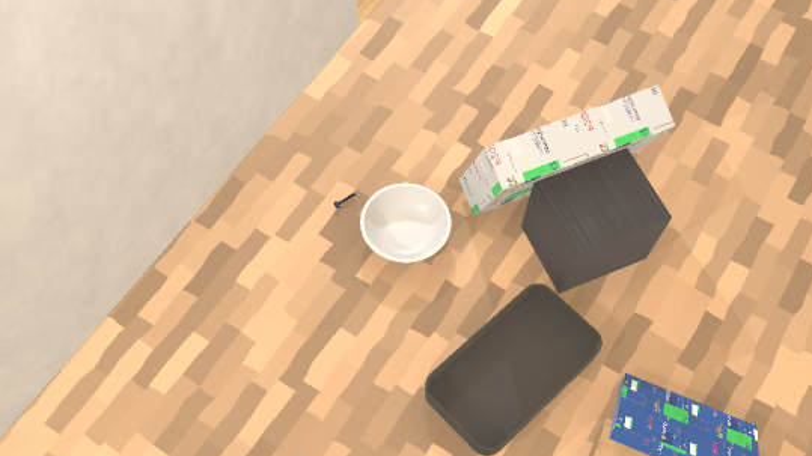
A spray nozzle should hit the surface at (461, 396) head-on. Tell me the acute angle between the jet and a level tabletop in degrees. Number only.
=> 90
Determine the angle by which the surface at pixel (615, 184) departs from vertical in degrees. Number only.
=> 90
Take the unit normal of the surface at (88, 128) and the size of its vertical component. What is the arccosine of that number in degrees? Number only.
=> 90
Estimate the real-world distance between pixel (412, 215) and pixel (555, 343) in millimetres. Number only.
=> 171
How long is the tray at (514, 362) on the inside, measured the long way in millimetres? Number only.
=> 137
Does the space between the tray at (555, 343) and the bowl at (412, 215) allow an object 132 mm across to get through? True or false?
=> False.
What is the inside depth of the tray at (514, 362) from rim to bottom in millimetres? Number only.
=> 18
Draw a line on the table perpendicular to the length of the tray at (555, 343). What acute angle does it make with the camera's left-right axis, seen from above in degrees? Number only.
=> 46
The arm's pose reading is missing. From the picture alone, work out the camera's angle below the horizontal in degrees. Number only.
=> 61
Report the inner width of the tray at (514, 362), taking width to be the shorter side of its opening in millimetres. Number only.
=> 77
